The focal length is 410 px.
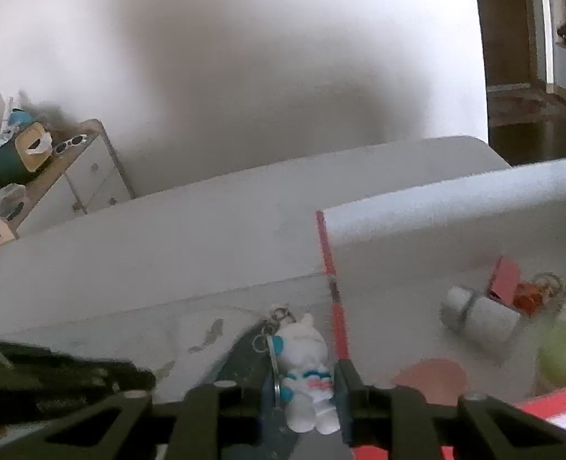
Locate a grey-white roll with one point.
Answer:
(479,317)

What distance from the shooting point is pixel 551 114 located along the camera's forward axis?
2.12m

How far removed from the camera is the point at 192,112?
1229 millimetres

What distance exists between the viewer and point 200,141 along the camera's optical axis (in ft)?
4.21

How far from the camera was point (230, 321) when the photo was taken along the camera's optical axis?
1.342ft

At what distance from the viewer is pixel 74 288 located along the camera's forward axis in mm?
541

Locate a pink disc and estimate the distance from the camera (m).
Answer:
(432, 375), 0.268 m

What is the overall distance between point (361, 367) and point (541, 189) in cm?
22.7

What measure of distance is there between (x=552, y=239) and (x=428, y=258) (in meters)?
0.14

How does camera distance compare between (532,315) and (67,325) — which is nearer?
(532,315)

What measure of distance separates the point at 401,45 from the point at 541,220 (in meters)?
0.94

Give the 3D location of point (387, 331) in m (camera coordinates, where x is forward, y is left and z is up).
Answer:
(0.340, -0.090, -0.086)

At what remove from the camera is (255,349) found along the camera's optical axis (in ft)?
1.21

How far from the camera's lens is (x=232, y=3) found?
1044mm

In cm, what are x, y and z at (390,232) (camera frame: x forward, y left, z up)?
(34.6, -9.1, -0.1)

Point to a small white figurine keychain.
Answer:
[307,372]

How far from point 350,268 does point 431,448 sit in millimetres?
303

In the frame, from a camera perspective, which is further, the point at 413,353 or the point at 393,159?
the point at 393,159

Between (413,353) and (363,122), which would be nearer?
(413,353)

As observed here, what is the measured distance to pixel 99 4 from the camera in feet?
3.33
